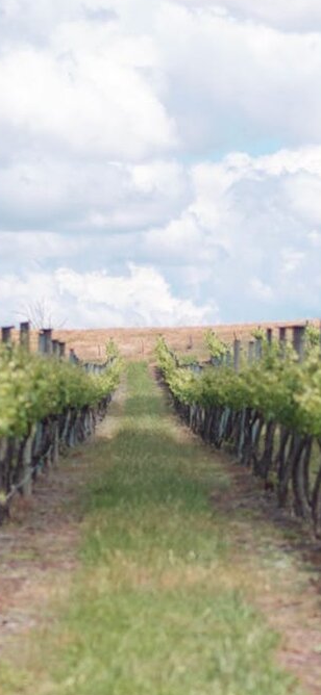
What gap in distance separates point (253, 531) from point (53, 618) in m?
6.40

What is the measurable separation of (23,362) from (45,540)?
14.7ft

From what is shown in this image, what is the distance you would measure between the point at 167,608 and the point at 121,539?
3762 mm

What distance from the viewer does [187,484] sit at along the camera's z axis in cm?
2173

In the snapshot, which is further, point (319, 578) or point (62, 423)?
point (62, 423)

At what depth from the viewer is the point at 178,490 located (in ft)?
67.9

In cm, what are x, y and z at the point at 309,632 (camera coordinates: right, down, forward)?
(121, 232, 1186)

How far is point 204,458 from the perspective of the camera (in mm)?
30233

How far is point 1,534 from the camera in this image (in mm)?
17808

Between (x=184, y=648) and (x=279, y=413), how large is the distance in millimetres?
9717

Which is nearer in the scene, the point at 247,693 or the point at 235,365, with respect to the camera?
the point at 247,693

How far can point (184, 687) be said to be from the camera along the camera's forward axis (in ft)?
31.1

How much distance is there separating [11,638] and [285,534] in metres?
6.98

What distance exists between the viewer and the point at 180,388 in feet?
141

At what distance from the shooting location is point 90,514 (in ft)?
60.7

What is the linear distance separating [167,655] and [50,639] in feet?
3.62

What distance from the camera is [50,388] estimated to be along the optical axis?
22725 millimetres

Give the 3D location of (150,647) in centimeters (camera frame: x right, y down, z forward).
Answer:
(-7, 216, 1049)

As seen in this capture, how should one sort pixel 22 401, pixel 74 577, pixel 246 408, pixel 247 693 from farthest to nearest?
pixel 246 408, pixel 22 401, pixel 74 577, pixel 247 693

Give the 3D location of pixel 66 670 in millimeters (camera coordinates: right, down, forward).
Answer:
(-646, 2218, 9986)

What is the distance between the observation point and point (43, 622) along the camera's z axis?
11.8 m

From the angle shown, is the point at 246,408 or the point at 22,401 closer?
the point at 22,401

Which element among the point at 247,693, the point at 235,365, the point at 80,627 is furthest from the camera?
the point at 235,365
